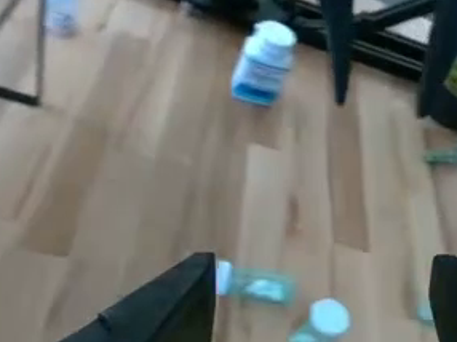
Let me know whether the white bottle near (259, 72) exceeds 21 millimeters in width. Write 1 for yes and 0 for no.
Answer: 1
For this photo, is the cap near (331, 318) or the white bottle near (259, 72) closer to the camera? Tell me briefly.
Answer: The cap, by the look of it.
